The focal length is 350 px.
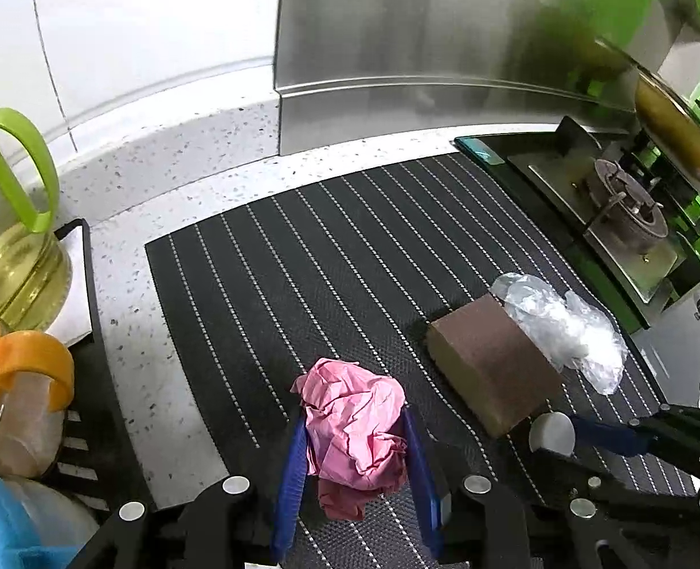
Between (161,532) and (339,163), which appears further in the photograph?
(339,163)

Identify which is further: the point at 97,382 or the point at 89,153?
the point at 89,153

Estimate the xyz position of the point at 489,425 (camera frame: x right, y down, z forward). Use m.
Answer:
(0.074, 0.073, 0.164)

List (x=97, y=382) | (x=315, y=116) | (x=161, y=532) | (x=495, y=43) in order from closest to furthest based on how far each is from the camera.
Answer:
1. (x=161, y=532)
2. (x=97, y=382)
3. (x=315, y=116)
4. (x=495, y=43)

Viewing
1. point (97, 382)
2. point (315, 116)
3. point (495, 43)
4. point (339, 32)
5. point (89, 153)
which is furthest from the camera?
point (495, 43)

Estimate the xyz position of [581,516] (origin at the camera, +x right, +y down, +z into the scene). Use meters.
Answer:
(0.050, 0.048, 0.051)

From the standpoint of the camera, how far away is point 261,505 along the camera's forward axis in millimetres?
65

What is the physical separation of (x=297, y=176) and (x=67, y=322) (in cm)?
20.0

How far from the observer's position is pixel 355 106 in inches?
11.21

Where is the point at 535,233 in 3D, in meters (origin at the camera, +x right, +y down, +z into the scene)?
(0.164, -0.050, 0.283)

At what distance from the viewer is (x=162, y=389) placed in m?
0.17

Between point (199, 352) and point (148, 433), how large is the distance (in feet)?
0.18

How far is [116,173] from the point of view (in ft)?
0.68

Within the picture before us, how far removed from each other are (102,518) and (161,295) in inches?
5.41

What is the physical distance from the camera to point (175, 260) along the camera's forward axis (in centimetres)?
21.4

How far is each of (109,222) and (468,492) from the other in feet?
0.93

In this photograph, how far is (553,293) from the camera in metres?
0.20

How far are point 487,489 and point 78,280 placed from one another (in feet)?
0.82

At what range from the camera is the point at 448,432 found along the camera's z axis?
175mm

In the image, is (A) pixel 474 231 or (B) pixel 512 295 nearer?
(B) pixel 512 295

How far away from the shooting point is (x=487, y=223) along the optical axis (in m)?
0.28

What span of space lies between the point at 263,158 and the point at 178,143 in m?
0.08

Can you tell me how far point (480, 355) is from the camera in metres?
0.17
